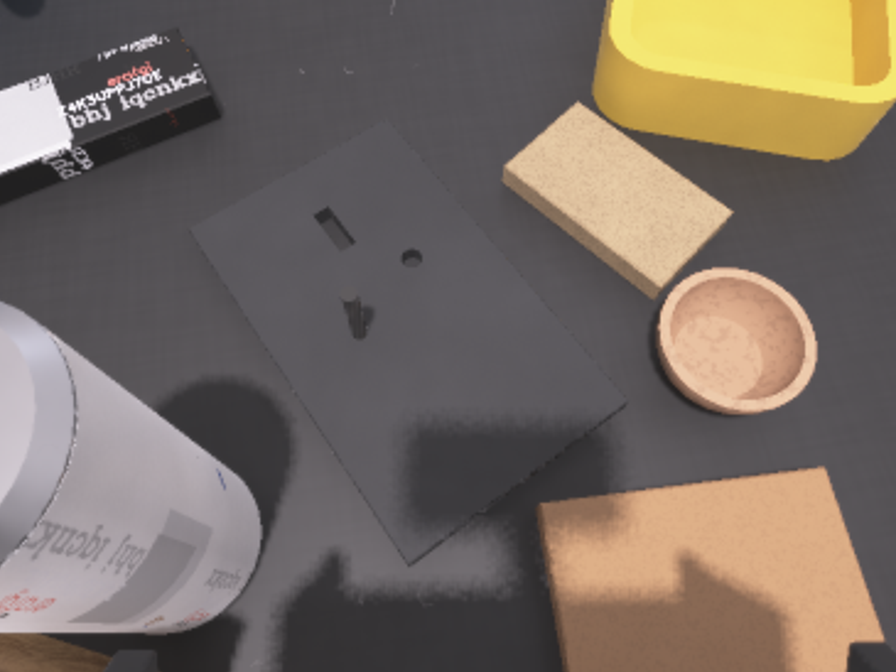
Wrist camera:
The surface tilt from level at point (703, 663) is 0 deg.
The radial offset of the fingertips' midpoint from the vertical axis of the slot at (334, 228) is 0.154m.
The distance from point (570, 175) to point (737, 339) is 0.086m.
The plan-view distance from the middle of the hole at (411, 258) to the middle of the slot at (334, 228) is 0.032m.
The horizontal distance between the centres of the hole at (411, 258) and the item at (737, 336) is 0.115m.
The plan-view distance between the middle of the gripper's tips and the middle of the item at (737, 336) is 0.131m.
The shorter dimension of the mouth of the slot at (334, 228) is 0.007m.
